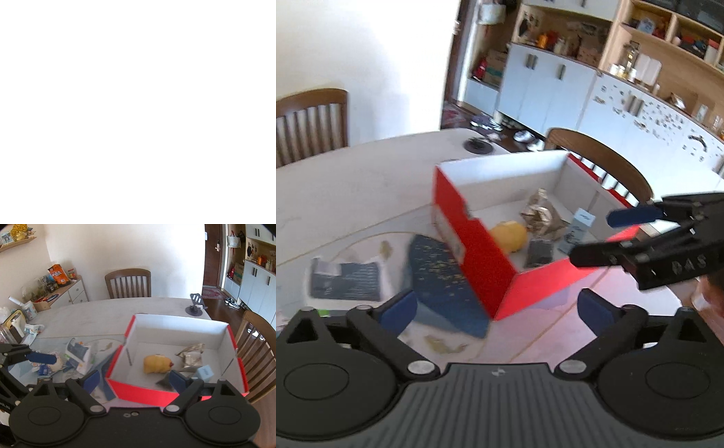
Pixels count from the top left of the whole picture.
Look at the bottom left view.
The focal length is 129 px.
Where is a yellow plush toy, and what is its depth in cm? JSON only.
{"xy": [157, 363], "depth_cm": 31.2}
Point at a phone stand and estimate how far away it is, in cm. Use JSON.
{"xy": [196, 303], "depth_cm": 47.9}
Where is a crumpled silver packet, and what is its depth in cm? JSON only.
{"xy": [191, 356], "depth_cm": 30.7}
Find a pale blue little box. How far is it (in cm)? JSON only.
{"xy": [205, 373], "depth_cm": 23.9}
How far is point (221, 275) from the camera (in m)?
2.195
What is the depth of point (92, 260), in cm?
106.1
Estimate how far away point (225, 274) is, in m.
2.061
